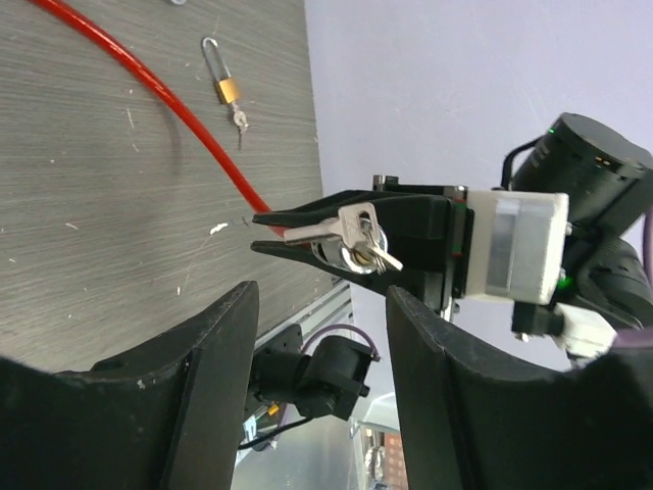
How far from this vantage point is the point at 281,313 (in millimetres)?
582

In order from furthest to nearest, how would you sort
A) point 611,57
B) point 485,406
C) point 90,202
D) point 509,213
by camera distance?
point 611,57, point 90,202, point 509,213, point 485,406

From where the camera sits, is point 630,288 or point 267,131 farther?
point 267,131

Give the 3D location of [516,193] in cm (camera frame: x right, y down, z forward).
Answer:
(8.1, -2.3, 16.9)

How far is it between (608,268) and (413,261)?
5.81 inches

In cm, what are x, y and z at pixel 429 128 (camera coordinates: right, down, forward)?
(17.3, -20.1, 67.4)

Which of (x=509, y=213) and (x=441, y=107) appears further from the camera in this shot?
(x=441, y=107)

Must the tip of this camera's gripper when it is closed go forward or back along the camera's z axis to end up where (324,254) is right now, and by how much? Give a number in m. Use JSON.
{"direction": "forward", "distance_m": 0.049}

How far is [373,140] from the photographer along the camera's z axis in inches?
28.19

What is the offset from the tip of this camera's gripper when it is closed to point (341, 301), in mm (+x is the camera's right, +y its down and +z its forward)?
(30, 88, 622)

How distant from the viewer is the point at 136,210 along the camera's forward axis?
366 millimetres

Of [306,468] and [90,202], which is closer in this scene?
[90,202]

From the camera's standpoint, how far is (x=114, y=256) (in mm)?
346

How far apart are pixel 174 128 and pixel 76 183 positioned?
0.410ft

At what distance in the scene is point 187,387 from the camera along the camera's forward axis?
7.5cm

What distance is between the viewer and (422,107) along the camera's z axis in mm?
671

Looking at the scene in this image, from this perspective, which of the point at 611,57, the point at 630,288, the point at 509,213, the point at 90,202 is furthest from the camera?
the point at 611,57

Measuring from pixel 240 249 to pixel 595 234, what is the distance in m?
0.37

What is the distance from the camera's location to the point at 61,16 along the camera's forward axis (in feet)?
1.01

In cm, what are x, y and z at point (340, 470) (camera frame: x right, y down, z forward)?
(2.5, 41.6, 74.2)

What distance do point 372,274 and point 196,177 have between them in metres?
0.28

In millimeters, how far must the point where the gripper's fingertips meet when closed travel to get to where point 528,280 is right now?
85

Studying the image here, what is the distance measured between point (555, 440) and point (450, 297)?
0.586 ft

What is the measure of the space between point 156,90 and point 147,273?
0.18 metres

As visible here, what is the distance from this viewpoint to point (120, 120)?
1.162ft

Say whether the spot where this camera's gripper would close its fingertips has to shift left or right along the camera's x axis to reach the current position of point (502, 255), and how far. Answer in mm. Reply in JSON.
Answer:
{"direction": "right", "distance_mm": 75}

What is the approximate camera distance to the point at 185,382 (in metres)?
0.07
